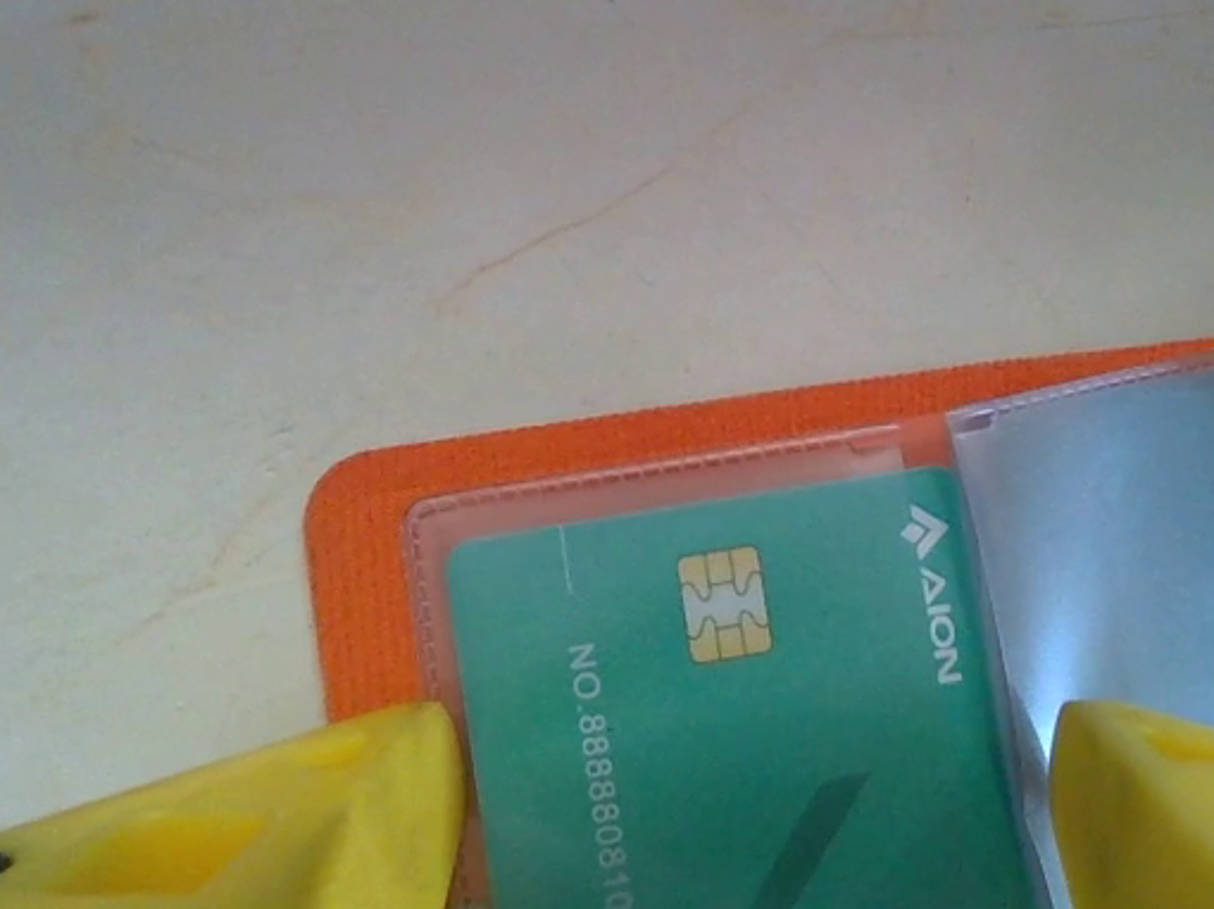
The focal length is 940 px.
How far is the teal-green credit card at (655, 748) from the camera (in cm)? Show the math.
Real size ≈ 5.4 cm
Opposite edges: (472, 779), (991, 692)
Size in the image = √((991 − 472)² + (779 − 692)²) = 526 px
Distance from the camera = focal length × real size ÷ size in the image = 940 × 5.4 ÷ 526 = 9.7 cm
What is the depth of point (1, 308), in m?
0.09
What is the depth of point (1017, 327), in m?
0.11
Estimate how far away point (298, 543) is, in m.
0.10
